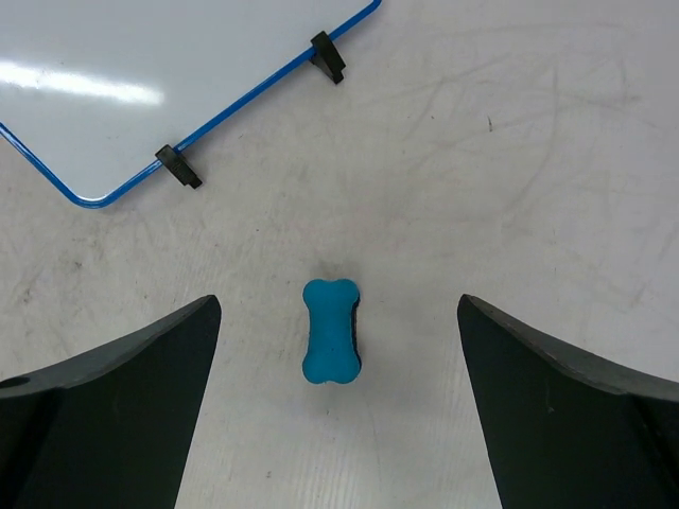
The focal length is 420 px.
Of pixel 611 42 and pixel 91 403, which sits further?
pixel 611 42

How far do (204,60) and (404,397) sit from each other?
28.9 centimetres

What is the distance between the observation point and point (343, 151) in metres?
0.338

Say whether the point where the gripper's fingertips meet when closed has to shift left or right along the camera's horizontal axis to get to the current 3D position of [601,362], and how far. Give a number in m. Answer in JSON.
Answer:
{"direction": "right", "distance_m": 0.058}

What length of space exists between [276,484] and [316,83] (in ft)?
1.038

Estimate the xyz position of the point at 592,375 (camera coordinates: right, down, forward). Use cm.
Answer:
(4.9, 2.2, 7.9)

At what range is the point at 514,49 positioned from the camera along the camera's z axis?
1.132ft

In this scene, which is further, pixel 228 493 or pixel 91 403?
pixel 228 493

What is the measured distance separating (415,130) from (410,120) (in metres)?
0.011

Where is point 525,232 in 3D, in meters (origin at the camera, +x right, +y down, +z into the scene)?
(0.139, -0.021, 0.311)

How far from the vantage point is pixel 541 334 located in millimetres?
107

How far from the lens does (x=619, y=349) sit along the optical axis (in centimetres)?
28.7

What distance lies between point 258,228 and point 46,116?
169 millimetres

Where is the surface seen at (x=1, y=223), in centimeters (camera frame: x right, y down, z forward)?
(-29.3, -3.2, 35.5)

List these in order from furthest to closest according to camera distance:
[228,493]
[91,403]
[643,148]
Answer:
[643,148], [228,493], [91,403]

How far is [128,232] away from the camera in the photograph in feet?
1.117

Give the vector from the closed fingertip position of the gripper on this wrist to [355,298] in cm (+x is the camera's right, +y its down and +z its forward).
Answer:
(1.2, 0.9, 14.1)

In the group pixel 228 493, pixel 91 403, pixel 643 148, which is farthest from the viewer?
pixel 643 148

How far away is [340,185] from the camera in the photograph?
13.05 inches

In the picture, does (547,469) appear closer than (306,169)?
Yes

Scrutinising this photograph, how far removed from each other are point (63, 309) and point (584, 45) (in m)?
0.480

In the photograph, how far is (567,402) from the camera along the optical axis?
0.080m

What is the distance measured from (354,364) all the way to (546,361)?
201 millimetres

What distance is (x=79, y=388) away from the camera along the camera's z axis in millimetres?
72

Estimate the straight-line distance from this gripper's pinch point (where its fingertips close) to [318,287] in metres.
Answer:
0.145

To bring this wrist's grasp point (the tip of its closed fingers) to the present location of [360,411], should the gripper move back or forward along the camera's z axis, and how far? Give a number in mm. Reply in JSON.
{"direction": "forward", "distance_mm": 143}

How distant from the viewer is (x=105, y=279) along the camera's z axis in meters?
0.334
